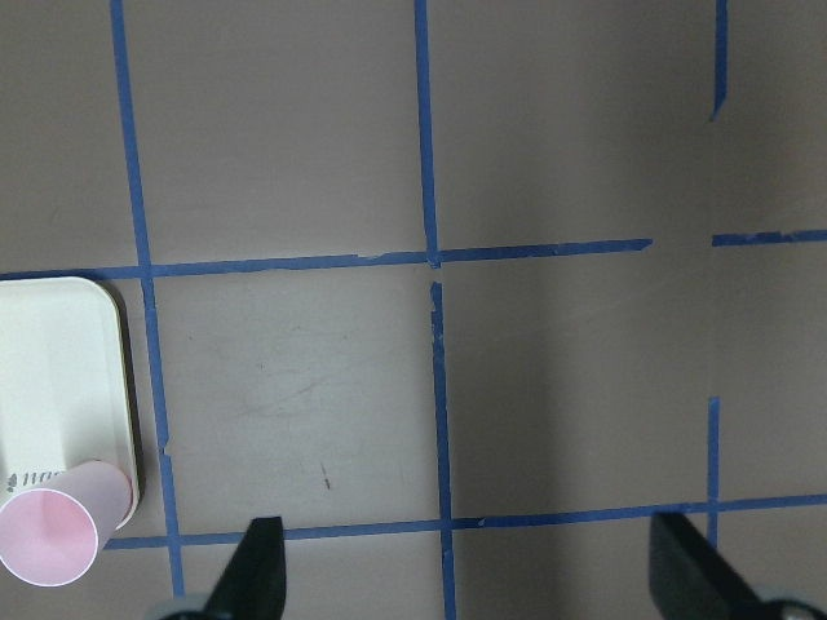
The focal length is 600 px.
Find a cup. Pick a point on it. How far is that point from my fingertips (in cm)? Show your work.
Where the fingertips would meet: pixel (463, 527), depth ≈ 16.0 cm
Cup: pixel (58, 522), depth ≈ 48.7 cm
Ahead = object depth − fingertip depth = 48.7 − 16.0 = 32.7 cm
Right of the fingertips ≈ -30.5 cm
Down from the fingertips ≈ 11.4 cm
Distance = √(ahead² + right² + down²) = √(32.7² + (-30.5)² + 11.4²) = 46.1 cm
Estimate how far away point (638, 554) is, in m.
0.55
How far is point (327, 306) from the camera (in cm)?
50.9
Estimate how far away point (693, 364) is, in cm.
52.5
